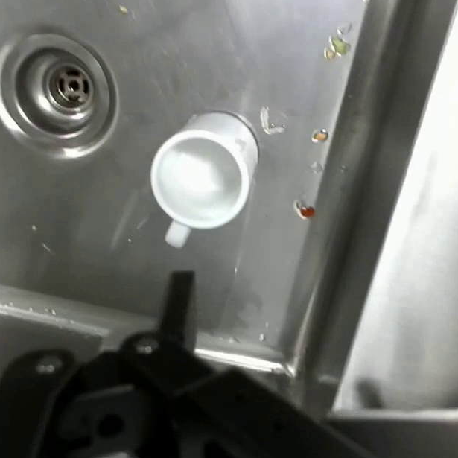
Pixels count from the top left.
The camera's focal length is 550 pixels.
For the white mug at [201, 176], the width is 8.7 cm.
